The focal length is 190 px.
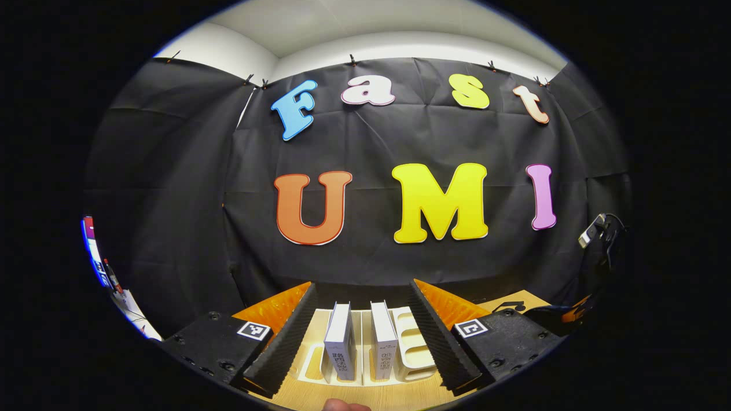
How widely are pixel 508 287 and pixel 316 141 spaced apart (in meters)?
1.01

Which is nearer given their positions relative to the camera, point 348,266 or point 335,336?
point 335,336

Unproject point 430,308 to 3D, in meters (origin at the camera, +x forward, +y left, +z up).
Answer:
(0.097, -0.043, -0.077)

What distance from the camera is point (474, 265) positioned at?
1.728 ft

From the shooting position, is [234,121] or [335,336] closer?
[335,336]

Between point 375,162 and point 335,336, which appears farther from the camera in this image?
point 375,162

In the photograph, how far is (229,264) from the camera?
1.869 ft

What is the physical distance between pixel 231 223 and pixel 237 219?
38mm

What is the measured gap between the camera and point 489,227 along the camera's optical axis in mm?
527

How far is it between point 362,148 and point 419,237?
384mm

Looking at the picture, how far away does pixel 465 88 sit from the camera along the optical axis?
541 millimetres

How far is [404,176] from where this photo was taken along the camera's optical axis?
0.56m

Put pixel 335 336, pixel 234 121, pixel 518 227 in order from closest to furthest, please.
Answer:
1. pixel 335 336
2. pixel 518 227
3. pixel 234 121

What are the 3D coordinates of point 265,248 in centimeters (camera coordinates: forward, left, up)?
(59.5, 37.1, -18.2)

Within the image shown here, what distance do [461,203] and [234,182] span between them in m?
0.86

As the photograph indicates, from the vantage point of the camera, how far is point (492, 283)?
512mm

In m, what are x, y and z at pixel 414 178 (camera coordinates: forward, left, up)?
(0.561, -0.156, 0.099)

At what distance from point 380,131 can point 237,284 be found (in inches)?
35.79

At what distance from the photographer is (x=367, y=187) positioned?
22.84 inches

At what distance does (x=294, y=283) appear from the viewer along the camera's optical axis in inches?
22.90

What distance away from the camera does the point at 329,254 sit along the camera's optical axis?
1.879ft

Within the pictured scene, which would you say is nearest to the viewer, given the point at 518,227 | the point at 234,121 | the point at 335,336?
the point at 335,336

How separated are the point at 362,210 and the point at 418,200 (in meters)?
0.18
